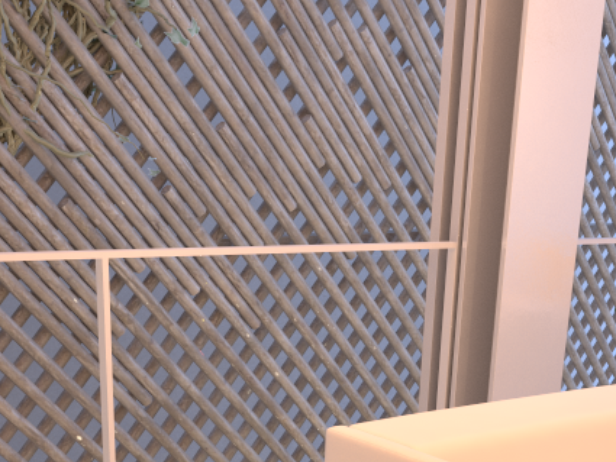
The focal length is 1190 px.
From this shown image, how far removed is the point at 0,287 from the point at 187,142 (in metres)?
0.62

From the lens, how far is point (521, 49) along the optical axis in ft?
5.64

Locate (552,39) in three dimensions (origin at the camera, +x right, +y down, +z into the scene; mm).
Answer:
(329, -241, 1745)

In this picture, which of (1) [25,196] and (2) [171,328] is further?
(2) [171,328]

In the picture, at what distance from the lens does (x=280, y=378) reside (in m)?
3.61

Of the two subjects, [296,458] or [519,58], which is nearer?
[519,58]

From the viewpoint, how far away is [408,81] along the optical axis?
3866 millimetres

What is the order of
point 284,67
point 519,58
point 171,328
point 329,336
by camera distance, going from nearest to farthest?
point 519,58 < point 171,328 < point 284,67 < point 329,336

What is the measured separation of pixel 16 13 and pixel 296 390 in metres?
1.28

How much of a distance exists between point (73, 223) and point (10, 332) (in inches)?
12.4

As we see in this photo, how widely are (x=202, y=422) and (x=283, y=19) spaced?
1090 mm

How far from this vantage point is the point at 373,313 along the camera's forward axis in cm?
386

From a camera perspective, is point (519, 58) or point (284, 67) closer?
point (519, 58)

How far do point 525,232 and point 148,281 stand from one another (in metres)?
1.75

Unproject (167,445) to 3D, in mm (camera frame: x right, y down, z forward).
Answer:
(-395, 576, 3334)

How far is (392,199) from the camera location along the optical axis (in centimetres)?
555

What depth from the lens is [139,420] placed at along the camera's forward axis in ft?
10.7

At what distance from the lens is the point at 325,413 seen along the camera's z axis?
12.6ft

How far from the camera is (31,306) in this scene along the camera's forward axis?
303 cm

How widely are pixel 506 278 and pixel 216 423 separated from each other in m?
1.86

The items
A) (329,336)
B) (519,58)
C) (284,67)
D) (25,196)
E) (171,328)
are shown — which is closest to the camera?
(519,58)

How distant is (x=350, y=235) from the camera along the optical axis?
3.76m

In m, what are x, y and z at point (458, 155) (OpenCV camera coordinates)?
(0.22, -0.10, 1.81)
